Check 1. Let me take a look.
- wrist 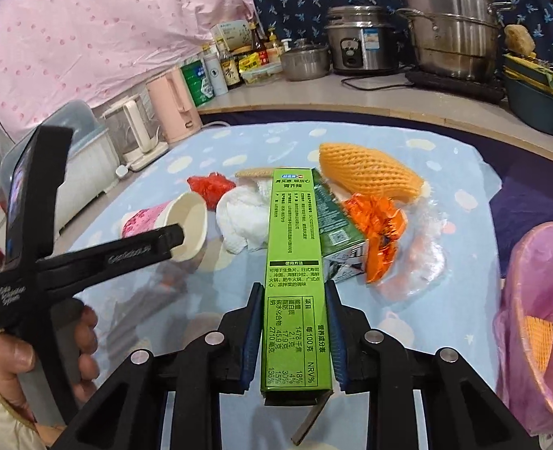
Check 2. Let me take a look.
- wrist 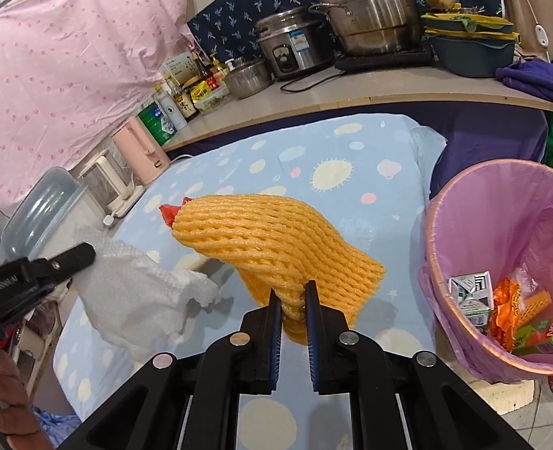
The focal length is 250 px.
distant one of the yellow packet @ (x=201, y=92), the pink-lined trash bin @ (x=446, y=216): The yellow packet.
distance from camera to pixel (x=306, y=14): 635 mm.
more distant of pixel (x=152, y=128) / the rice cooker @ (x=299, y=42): Pixel (x=152, y=128).
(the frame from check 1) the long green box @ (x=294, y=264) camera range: 121 mm.
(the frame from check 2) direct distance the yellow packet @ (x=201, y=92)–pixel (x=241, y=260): 1159 mm.
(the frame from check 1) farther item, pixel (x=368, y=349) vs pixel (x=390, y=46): Pixel (x=390, y=46).
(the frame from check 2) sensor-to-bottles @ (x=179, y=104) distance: 986 mm.
